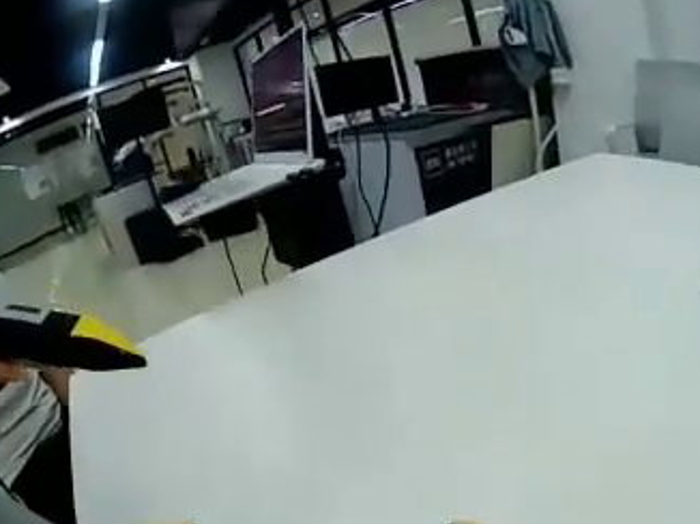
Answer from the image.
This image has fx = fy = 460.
Query: Farther one, point x=159, y=252 or point x=535, y=24?
Result: point x=159, y=252
Query: Need depth of point x=24, y=228 from the camera. (in m) Leave out the unit.
Result: 4.22
Query: I want to know how far point x=535, y=24 is from point x=381, y=164. (in m) Leave out the unit.
Result: 1.13
Query: I want to know how far point x=630, y=510 is from the camera. (in m) Leave out the unit.
Result: 0.19
Query: Which one is more in the foreground, point x=381, y=164 or point x=415, y=89?
Result: point x=381, y=164
